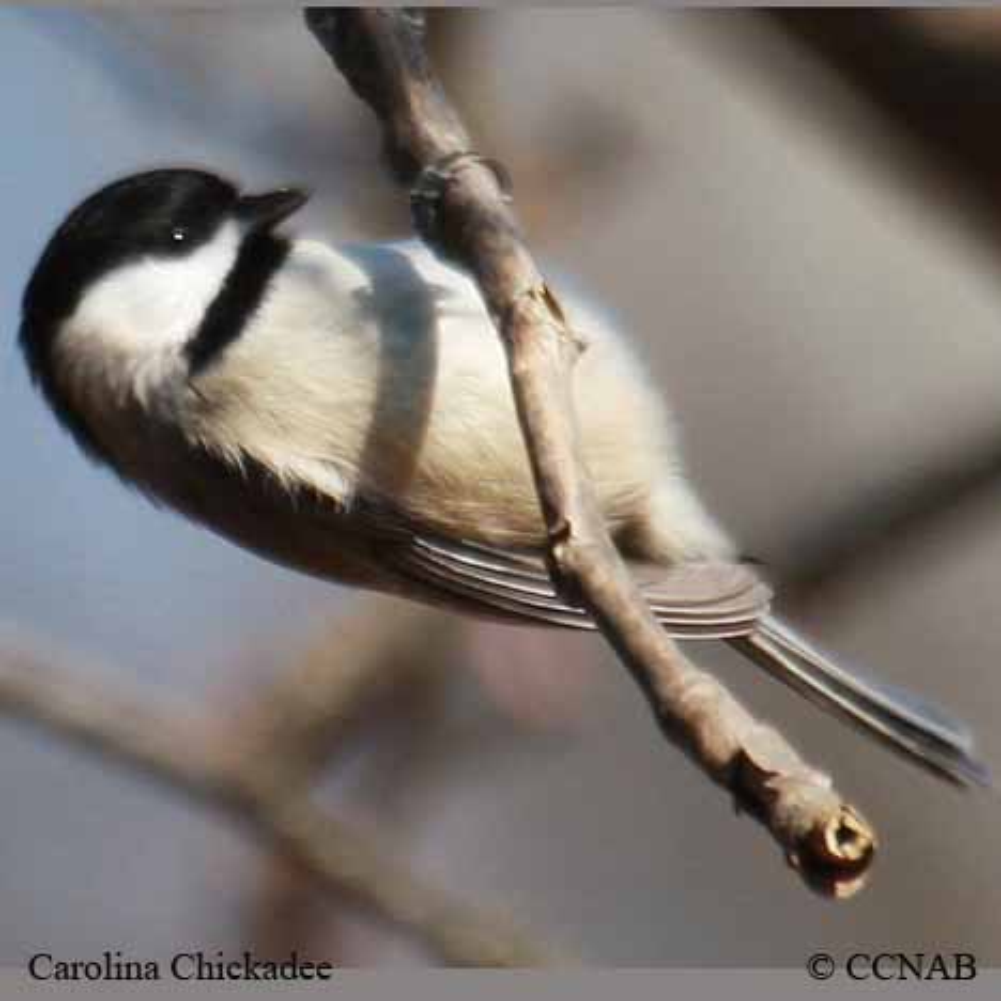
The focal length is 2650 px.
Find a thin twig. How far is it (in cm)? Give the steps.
Pixel: (557, 445)
Endpoints: (345, 9), (833, 888)
Span in pixels = sqrt((833 - 345)^2 + (888 - 9)^2) = 1005 px
True span ≈ 10.9 cm
Distance = focal length * true span / span in pixels = 2650 * 10.9 / 1005 = 28.7 cm
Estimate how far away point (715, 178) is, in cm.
35.3
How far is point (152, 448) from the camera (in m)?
0.335
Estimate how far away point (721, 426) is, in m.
0.331
